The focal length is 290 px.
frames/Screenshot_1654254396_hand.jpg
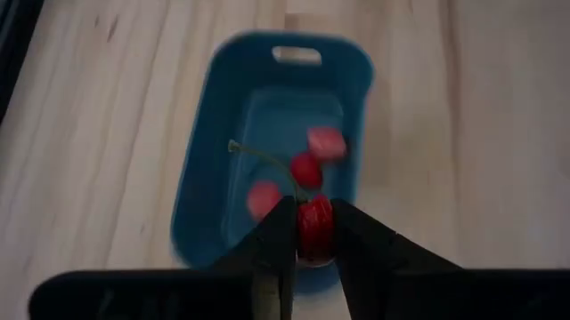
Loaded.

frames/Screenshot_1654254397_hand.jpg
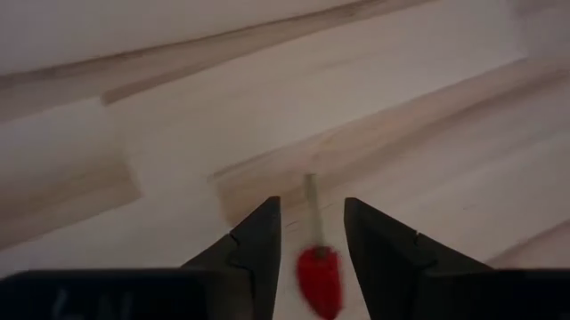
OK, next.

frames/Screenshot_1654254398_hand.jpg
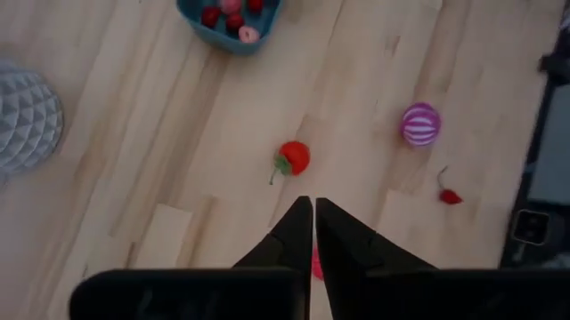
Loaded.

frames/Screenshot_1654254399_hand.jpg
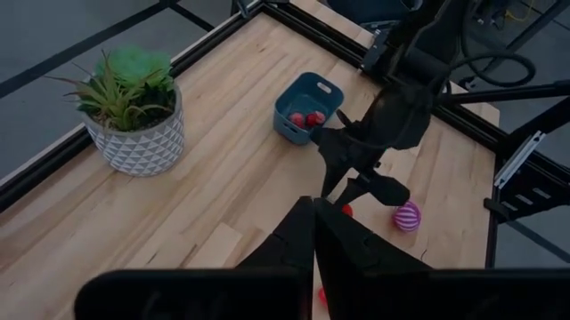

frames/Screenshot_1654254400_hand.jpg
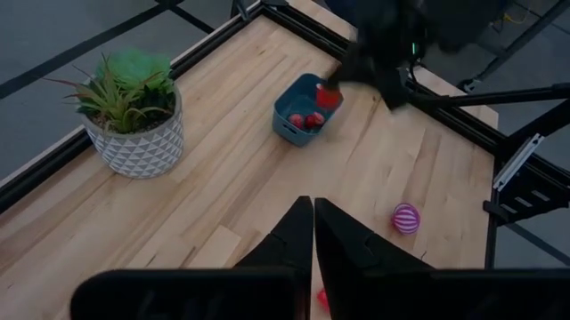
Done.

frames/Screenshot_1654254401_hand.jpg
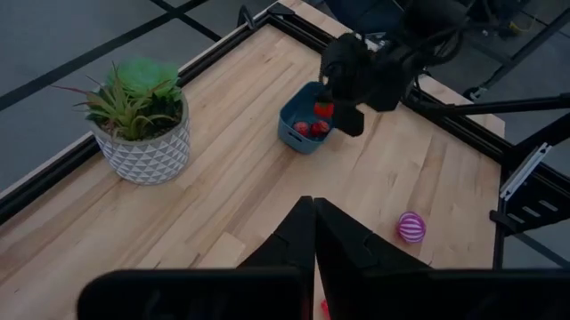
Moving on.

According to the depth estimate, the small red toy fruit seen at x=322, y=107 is fifty-seven centimetres from the camera.
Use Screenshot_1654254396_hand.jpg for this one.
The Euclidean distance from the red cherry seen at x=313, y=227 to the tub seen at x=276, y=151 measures thirteen centimetres.
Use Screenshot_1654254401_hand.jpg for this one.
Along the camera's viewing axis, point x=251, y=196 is fifty-one centimetres out.
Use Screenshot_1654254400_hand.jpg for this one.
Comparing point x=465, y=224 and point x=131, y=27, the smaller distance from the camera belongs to point x=465, y=224.
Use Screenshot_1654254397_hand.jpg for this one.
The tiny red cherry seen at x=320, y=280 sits thirteen centimetres from the camera.
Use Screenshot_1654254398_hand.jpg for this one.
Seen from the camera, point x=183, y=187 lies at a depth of thirty-four centimetres.
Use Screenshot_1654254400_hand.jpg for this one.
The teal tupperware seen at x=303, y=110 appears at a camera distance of sixty-four centimetres.
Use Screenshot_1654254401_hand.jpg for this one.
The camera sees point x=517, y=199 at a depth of seventy-eight centimetres.
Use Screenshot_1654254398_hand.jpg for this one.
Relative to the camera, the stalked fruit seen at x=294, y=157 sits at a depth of thirty-three centimetres.
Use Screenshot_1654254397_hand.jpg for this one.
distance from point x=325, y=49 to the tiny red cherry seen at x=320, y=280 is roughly eleven centimetres
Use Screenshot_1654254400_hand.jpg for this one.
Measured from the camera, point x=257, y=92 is sixty-three centimetres away.
